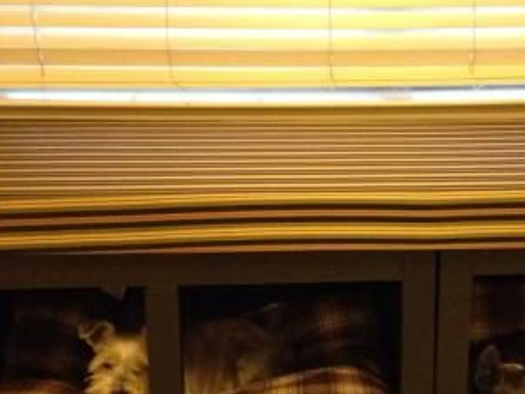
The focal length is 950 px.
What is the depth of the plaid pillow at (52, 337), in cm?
204.7
